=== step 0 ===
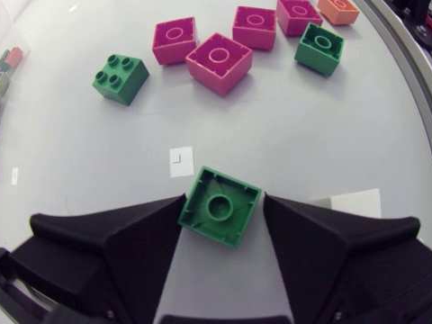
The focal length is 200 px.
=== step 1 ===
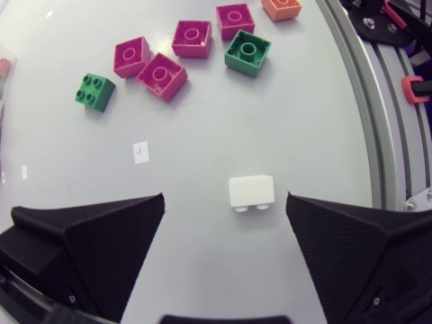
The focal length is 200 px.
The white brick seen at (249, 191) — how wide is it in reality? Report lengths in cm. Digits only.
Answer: 2.1
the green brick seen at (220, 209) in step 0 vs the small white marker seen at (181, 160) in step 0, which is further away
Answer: small white marker
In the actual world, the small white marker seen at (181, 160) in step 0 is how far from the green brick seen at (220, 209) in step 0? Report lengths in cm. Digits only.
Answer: 4.4
